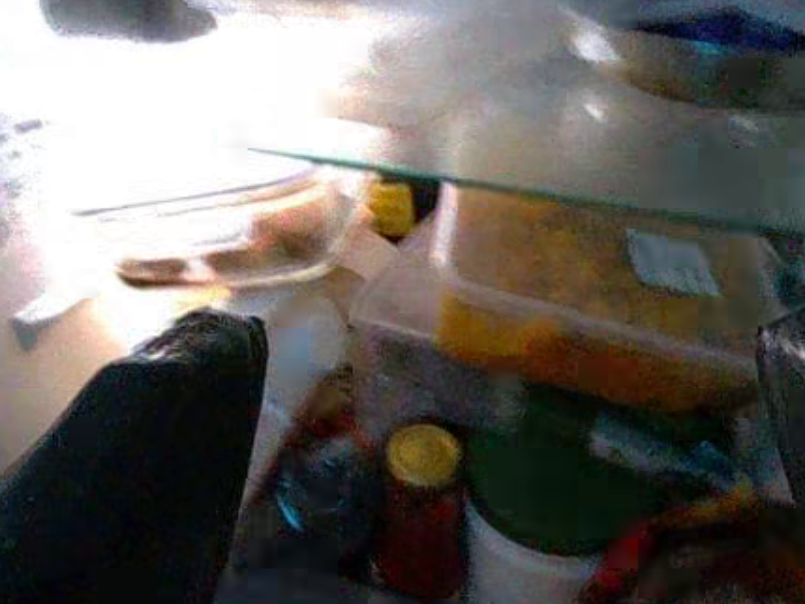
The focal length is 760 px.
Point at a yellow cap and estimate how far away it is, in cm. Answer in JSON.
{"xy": [423, 453], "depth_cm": 36.4}
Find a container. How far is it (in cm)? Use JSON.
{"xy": [530, 584], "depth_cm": 36.3}
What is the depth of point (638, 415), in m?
0.344
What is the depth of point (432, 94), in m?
0.338
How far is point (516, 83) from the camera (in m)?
0.331
